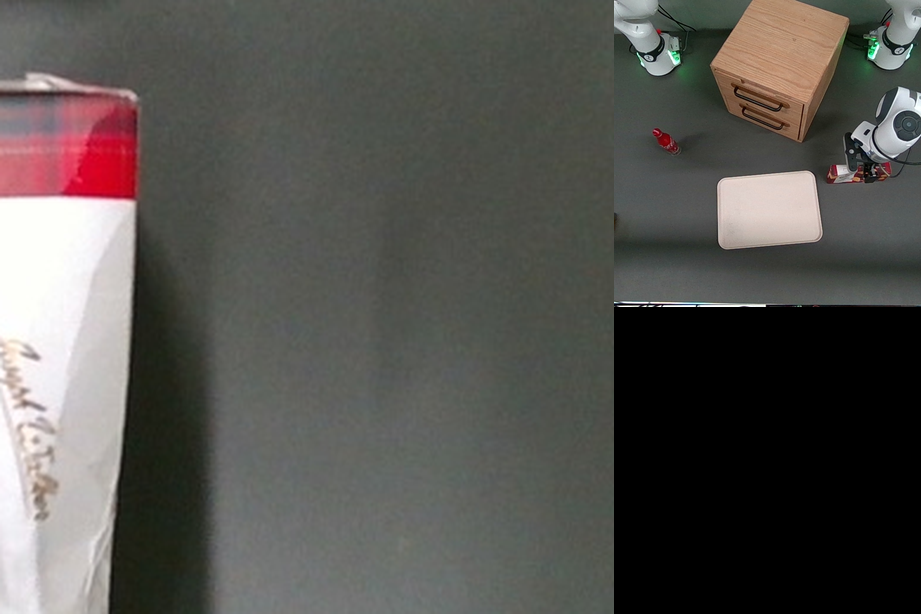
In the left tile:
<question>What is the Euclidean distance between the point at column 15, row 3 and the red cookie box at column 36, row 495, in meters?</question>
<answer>Roughly 0.15 m.</answer>
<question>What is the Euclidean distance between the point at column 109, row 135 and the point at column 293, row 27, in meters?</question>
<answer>Roughly 0.12 m.</answer>
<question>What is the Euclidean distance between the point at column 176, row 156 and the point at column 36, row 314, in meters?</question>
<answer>Roughly 0.11 m.</answer>
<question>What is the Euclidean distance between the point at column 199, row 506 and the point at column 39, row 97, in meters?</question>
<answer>Roughly 0.14 m.</answer>
